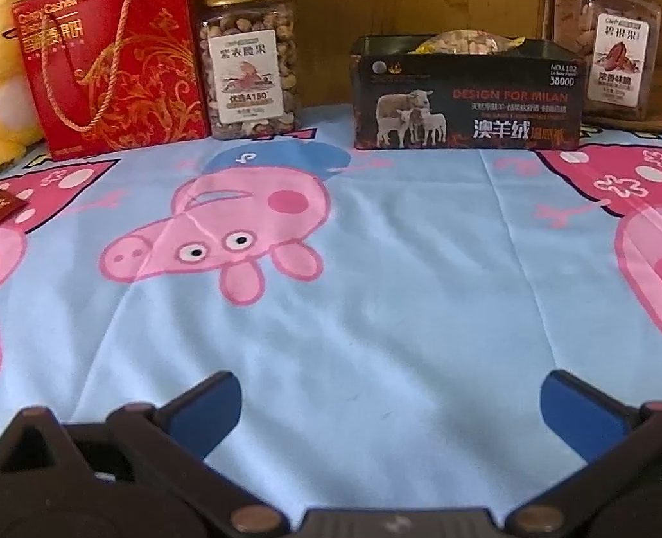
camera depth of the tablecloth @ column 386, row 285: 25.7 cm
the spot at pixel column 259, row 412 camera range: 20.2 cm
depth of the spot at pixel column 619, row 299: 22.7 cm
